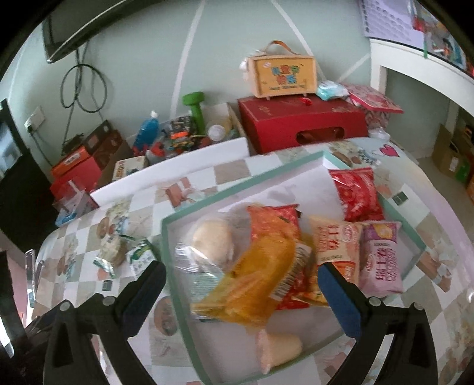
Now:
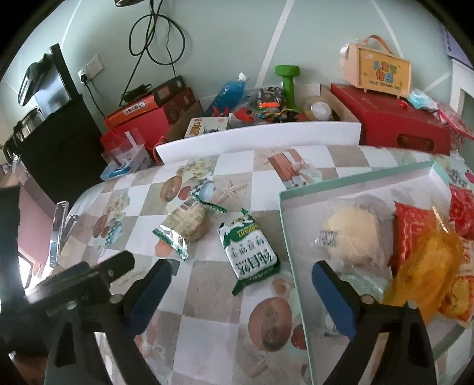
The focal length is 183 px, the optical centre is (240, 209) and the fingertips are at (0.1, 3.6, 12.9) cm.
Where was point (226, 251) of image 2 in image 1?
[131, 268]
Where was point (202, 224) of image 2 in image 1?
[120, 251]
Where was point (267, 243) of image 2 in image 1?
[154, 258]
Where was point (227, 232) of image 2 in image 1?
[131, 255]
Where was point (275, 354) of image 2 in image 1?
[172, 337]
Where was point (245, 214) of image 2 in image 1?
[143, 239]
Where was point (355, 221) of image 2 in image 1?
[203, 232]
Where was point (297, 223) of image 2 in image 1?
[176, 240]
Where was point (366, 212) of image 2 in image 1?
[223, 221]
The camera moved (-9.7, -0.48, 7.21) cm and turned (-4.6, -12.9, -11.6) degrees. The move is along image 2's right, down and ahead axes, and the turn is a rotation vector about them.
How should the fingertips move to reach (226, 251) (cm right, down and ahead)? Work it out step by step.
Same point in image 1: (131, 268)
Lens distortion: too large to triangulate
Estimated depth ≈ 17.2 cm
Right of the camera ≈ -1.3 cm
Down from the camera ≈ 4.1 cm
Offset = (right, down, depth) - fingertips = (-1.3, 4.1, 17.2) - (0.1, 3.6, 12.9) = (-1.4, 0.5, 4.3) cm
Between the fingers? no
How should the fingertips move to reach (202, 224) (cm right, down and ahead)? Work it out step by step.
Same point in image 1: (120, 251)
Lens distortion: too large to triangulate
Estimated depth ≈ 21.2 cm
Right of the camera = (x - centre x) * depth / focal length = (202 - 240) * 21.2 / 183 = -4.4 cm
Down from the camera = (y - centre y) * depth / focal length = (224 - 209) * 21.2 / 183 = 1.7 cm
Offset = (right, down, depth) - fingertips = (-4.4, 1.7, 21.2) - (0.1, 3.6, 12.9) = (-4.5, -1.9, 8.3) cm
Between the fingers? no
